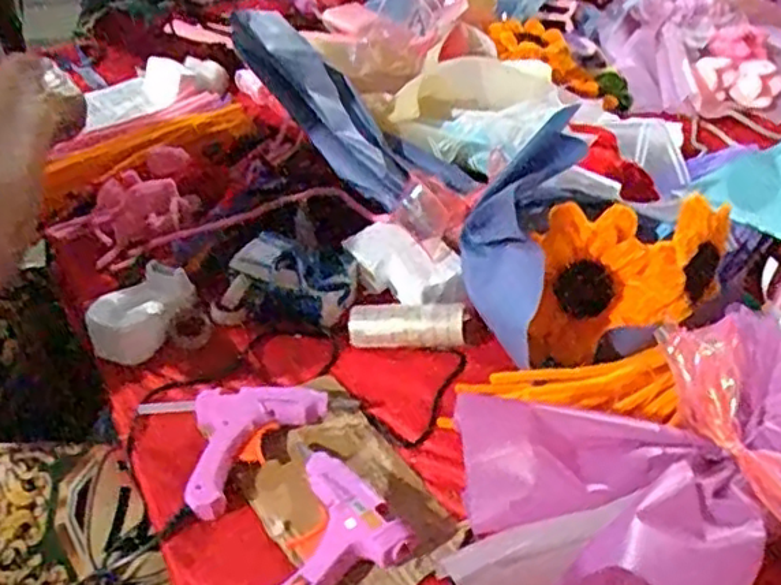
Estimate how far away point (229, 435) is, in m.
0.598
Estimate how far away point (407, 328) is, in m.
0.657
